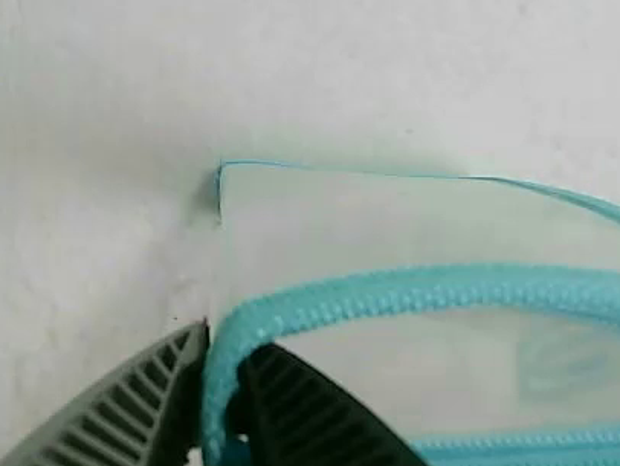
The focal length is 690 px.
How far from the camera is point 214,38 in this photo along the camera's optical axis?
0.266 m

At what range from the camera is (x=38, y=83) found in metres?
0.256

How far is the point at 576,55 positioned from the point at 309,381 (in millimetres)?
233

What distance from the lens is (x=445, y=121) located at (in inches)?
11.34

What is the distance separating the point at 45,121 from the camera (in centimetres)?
25.8

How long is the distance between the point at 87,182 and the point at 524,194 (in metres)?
0.176

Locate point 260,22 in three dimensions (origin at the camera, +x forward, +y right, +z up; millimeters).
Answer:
(269, -19, 83)

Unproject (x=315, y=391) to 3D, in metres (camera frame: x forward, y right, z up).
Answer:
(0.110, 0.001, -0.025)

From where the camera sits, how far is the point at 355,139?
282mm

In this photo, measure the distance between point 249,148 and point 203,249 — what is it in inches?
1.75

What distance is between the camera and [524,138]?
0.295m

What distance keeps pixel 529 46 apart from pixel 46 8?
0.193m

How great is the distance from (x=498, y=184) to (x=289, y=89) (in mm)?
94

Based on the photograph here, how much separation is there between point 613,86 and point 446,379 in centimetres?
14.1

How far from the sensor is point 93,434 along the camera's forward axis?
97 mm

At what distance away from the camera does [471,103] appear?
0.289 m

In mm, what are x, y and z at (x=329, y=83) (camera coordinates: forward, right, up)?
(277, 8, 60)

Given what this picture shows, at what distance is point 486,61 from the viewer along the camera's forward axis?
0.288 meters
